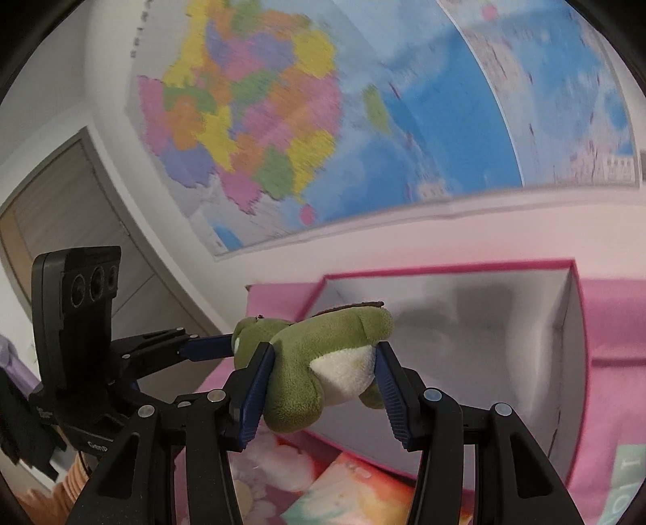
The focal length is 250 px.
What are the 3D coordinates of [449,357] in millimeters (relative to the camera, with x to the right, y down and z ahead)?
(133, 78, 234)

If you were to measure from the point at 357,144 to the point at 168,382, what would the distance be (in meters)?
1.493

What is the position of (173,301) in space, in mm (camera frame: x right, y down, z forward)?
(-860, 94, 1223)

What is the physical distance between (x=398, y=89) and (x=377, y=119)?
0.038 metres

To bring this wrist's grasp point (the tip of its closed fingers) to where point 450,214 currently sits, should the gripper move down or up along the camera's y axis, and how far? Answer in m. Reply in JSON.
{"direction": "up", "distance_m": 0.105}

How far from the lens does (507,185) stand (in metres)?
0.158

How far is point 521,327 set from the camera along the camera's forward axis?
0.194m

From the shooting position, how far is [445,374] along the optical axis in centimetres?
22.2

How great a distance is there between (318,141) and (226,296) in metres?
0.828

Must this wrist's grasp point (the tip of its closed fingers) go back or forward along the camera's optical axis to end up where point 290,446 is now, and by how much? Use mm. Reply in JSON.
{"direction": "forward", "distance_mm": 35}

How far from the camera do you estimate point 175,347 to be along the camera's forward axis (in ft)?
0.529

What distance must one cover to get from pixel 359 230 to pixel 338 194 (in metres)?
0.052

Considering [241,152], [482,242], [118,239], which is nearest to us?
[482,242]

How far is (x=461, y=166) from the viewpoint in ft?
0.573

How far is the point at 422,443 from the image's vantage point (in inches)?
2.36

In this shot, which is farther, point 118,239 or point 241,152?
point 118,239

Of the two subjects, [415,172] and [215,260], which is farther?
[215,260]

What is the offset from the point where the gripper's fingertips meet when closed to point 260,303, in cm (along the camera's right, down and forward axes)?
(-14.9, 0.6, 42.4)

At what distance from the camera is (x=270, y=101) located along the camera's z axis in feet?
0.751

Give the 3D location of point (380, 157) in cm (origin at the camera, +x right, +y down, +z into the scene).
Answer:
(5.4, -12.4, 21.6)

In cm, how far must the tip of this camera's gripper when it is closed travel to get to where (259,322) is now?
5.2

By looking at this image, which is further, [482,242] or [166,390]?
[166,390]

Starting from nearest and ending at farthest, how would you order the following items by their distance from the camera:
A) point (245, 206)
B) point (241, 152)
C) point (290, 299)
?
point (241, 152) → point (245, 206) → point (290, 299)

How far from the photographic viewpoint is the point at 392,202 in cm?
24.8

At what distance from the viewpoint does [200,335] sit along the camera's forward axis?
1.326m

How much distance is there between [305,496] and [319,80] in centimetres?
37.2

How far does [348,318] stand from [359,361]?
0.070ft
